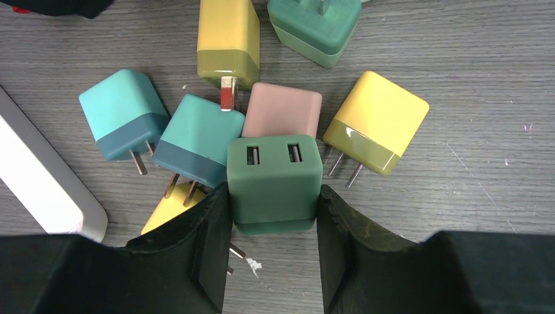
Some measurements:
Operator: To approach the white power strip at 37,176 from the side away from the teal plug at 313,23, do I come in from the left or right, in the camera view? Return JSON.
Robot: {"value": "left"}
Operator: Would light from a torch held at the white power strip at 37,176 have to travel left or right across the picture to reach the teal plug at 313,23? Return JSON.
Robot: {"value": "right"}
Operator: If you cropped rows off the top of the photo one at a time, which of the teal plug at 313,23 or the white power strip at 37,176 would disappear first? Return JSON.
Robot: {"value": "the teal plug"}
